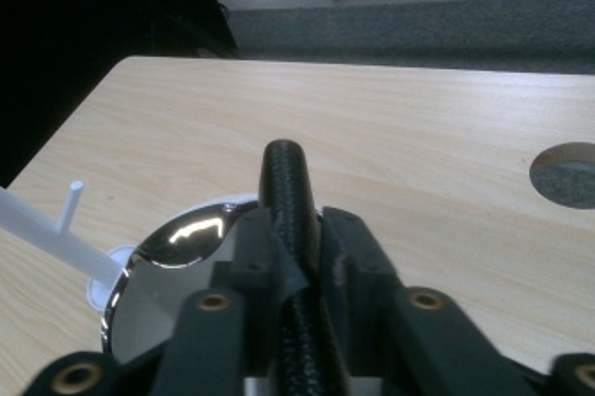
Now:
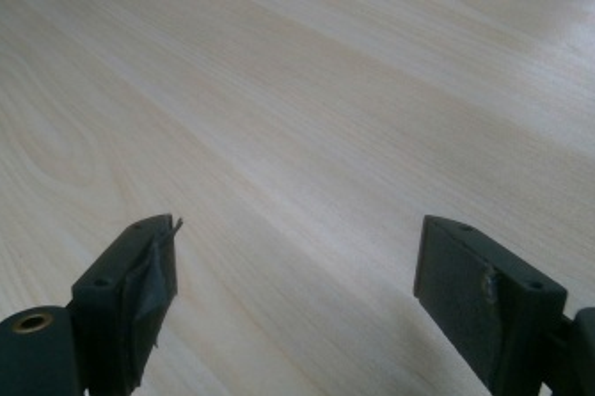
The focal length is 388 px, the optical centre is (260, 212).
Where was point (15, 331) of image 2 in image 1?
on the gripper
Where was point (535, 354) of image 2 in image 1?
on the gripper
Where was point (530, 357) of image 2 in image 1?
on the gripper
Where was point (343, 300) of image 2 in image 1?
out of view
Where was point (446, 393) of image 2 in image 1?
out of view
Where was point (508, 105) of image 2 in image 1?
out of view
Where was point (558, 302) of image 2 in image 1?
on the gripper
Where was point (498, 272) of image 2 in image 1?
on the gripper
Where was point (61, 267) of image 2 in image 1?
out of view
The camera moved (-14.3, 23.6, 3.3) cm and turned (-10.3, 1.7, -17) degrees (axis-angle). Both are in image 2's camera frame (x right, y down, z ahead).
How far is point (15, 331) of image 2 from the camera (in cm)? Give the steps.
Same point in image 1: it moves with the camera, so can't triangulate
Depth ~ 6.0 cm
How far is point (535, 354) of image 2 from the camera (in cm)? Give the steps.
Same point in image 1: it moves with the camera, so can't triangulate
Depth ~ 6.7 cm
